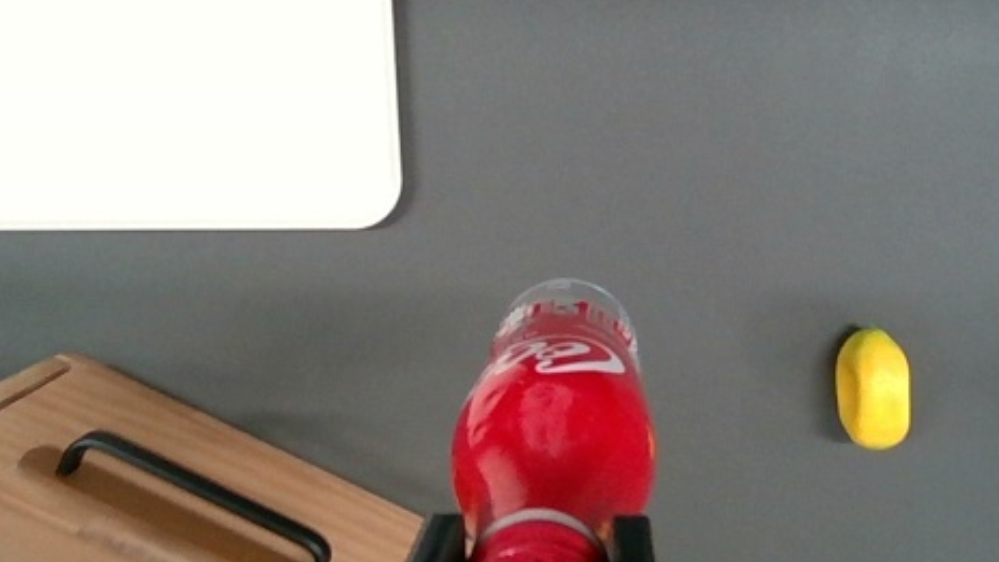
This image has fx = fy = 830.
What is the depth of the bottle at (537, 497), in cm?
18.6
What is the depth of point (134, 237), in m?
0.582
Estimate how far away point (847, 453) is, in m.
0.621
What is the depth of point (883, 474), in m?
0.625
